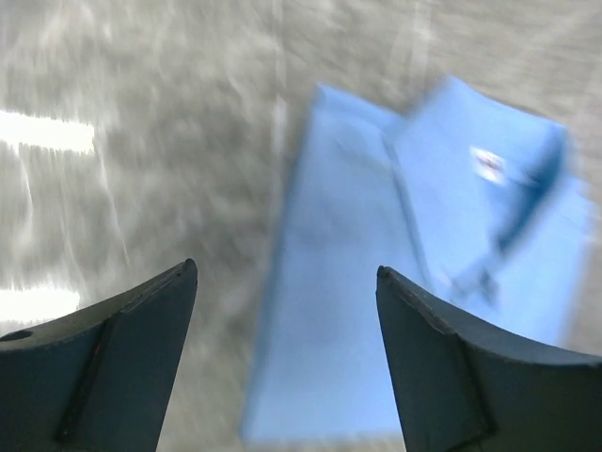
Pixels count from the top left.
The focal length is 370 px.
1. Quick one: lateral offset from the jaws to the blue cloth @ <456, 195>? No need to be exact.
Taken left-right from the claw, the blue cloth @ <456, 195> is located 4 inches to the right.
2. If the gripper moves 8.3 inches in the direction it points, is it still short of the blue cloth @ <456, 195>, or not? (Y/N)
N
